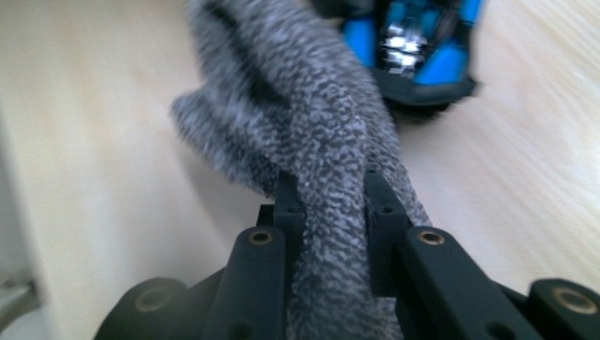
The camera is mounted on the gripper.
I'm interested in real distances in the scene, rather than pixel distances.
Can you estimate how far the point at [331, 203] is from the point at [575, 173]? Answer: 14.3 cm.
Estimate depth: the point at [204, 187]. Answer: 14.6 cm.
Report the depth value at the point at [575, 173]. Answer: 14.7 cm.
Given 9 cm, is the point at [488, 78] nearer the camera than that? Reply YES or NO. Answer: NO.
